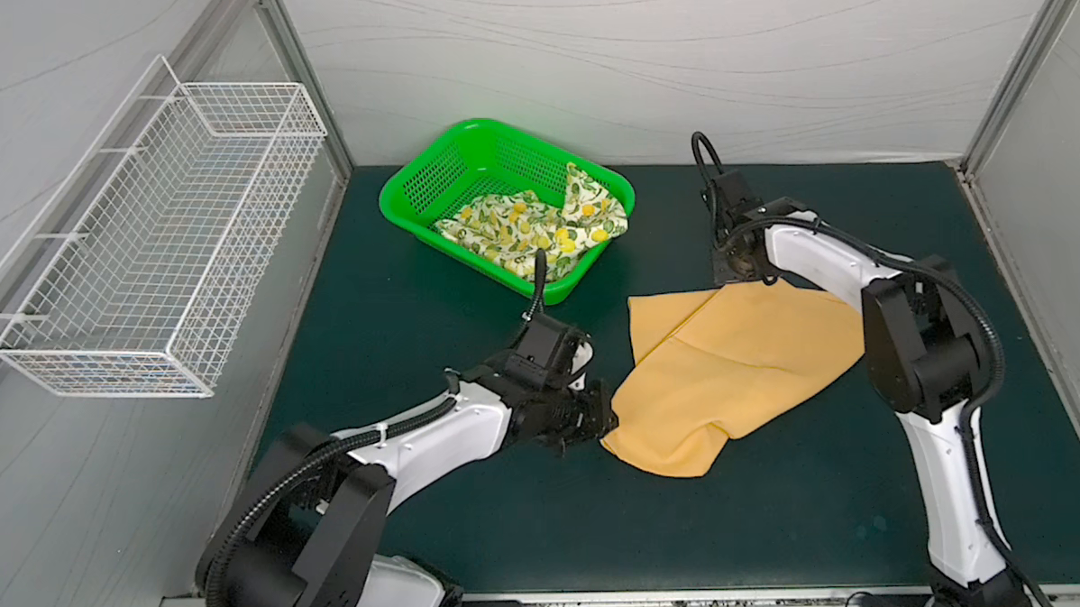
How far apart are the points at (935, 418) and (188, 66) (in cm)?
91.5
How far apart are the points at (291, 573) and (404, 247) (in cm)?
64.4
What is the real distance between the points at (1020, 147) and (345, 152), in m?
1.213
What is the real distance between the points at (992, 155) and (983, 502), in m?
0.785
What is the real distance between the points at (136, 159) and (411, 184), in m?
0.436
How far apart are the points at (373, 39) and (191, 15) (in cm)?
25.8
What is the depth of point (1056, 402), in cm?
95.1
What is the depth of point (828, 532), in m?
0.833
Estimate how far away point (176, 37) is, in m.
0.824
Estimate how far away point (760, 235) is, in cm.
78.1
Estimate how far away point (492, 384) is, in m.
0.655
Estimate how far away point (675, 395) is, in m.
0.904
